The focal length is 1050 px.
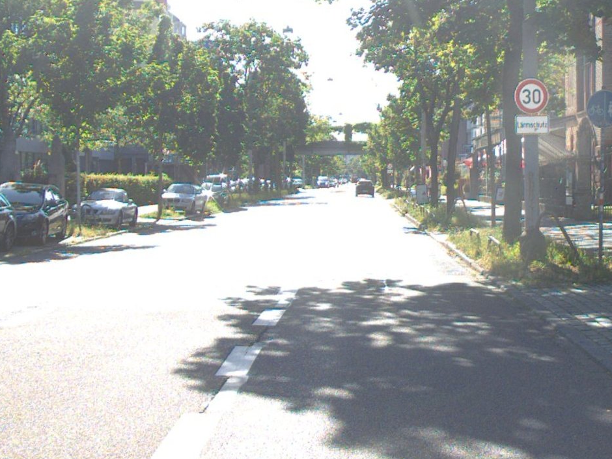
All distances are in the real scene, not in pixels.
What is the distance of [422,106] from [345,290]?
3337cm

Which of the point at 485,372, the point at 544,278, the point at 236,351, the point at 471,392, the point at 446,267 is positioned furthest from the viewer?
the point at 446,267

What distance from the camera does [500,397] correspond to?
7.56 metres

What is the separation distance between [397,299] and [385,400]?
6500 millimetres

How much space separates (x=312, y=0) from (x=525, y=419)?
19.5 meters

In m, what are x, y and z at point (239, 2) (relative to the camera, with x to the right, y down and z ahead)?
(-1.50, -4.94, 23.95)

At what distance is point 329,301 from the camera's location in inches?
551

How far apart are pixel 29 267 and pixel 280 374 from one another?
14.8m

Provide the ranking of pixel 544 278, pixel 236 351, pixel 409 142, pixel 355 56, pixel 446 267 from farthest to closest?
pixel 409 142 → pixel 355 56 → pixel 446 267 → pixel 544 278 → pixel 236 351

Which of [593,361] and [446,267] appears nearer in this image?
[593,361]

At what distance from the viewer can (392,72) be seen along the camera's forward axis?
157ft

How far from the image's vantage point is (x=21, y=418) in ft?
23.5

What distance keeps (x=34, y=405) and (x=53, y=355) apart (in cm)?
221

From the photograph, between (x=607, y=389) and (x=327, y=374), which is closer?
(x=607, y=389)

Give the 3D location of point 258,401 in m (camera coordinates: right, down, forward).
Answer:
(-0.33, 1.15, 7.52)

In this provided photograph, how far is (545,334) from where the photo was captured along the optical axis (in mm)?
10700

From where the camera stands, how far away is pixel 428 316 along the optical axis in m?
12.2

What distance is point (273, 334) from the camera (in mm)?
10883

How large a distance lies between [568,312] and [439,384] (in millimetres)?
4480

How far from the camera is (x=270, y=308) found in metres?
13.2

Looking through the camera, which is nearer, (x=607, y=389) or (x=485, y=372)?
(x=607, y=389)

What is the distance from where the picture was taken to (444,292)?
14876 mm

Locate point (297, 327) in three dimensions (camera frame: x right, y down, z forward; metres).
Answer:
(-0.08, 1.00, 11.37)
